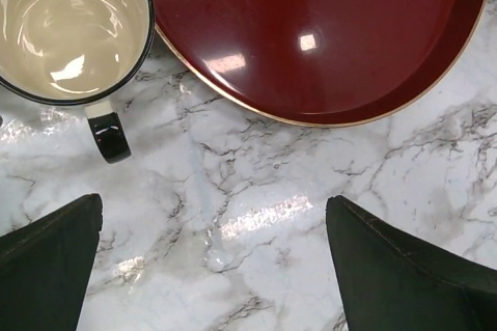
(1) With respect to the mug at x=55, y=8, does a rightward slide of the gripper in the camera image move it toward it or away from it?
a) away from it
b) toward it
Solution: a
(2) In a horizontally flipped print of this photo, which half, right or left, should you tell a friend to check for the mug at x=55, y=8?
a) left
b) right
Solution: b
